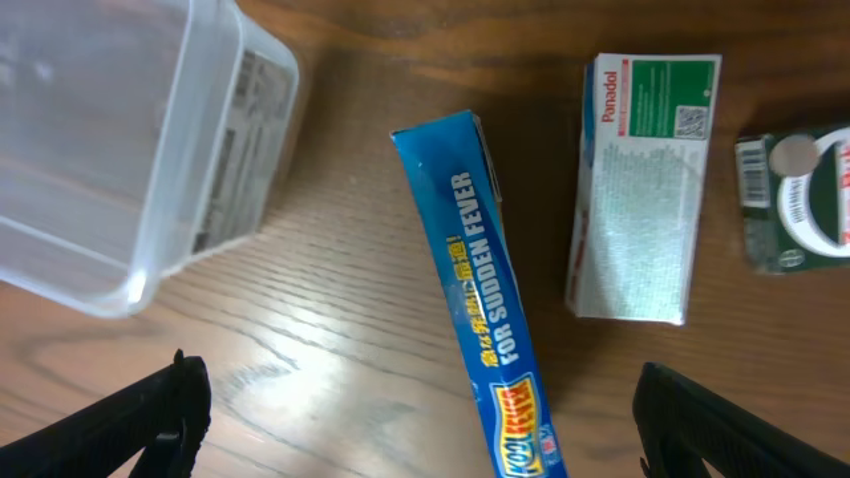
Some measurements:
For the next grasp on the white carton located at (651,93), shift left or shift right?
Right.
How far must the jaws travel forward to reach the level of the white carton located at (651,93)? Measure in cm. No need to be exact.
About 12 cm.
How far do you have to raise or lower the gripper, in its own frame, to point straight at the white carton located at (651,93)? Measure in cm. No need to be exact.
Up: 5 cm.
